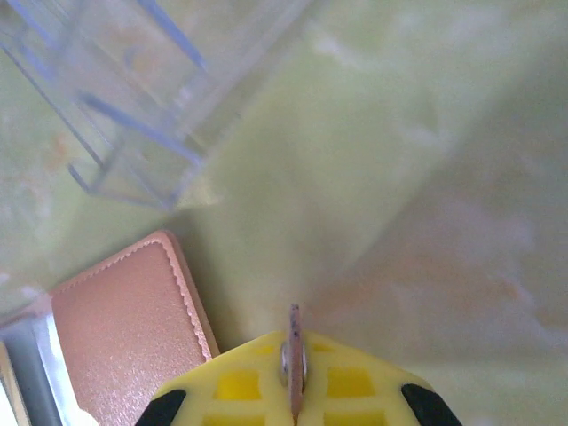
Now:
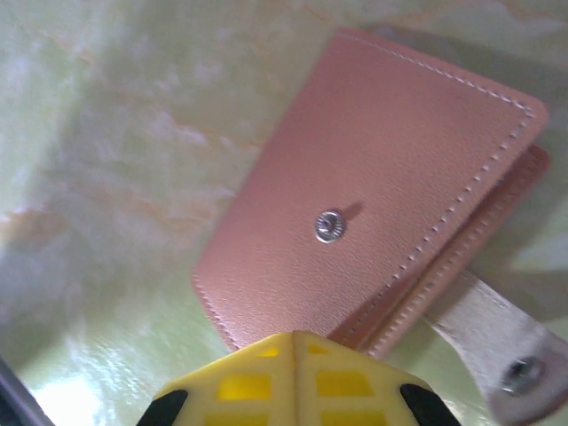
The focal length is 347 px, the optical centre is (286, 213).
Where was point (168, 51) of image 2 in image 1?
out of view
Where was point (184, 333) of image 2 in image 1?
out of view
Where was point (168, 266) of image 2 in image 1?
out of view
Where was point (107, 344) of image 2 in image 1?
out of view
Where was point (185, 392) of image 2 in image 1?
on the gripper
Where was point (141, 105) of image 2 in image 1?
out of view
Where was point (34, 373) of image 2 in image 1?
out of view
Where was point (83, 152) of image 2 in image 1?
out of view
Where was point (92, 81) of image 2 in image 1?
out of view
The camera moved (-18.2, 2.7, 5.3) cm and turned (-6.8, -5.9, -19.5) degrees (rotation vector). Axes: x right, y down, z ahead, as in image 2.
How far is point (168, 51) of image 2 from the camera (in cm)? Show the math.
Same point in image 1: out of view, so can't triangulate
Estimated depth ≈ 17.2 cm
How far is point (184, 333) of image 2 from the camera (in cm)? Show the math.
Same point in image 1: out of view, so can't triangulate
Estimated depth ≈ 16.3 cm
